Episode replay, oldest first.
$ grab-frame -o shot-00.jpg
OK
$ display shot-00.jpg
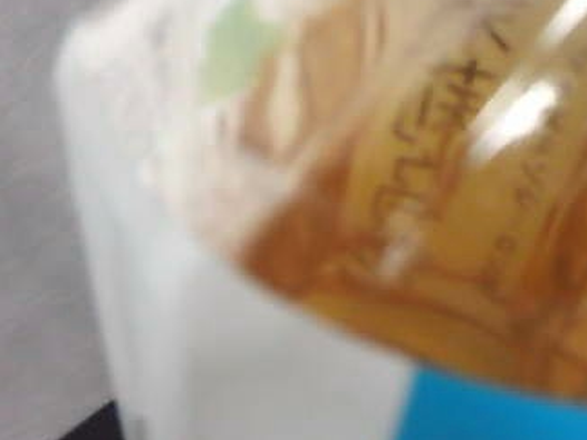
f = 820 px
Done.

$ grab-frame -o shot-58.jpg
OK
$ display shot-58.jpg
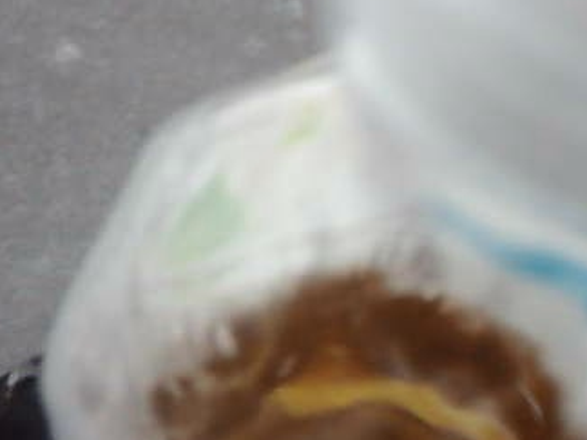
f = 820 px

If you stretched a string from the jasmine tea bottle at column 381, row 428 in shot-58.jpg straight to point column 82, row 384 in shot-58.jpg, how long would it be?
Approximately 75 mm.
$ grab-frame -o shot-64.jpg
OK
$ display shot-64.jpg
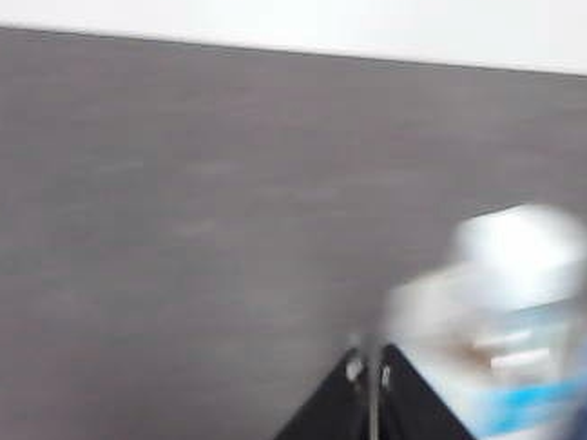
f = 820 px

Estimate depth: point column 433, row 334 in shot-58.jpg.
I'd estimate 231 mm.
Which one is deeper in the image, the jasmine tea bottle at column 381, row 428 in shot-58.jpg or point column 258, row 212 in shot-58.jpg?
My answer is point column 258, row 212 in shot-58.jpg.
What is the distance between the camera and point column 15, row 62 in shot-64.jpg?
About 690 mm.
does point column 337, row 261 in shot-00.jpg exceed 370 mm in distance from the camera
No
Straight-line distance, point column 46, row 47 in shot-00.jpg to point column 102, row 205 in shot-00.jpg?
Approximately 129 mm.
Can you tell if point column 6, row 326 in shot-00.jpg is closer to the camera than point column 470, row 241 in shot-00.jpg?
No
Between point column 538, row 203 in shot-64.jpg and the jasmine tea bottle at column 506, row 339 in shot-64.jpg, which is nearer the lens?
the jasmine tea bottle at column 506, row 339 in shot-64.jpg
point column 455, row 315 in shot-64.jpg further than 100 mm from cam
Yes
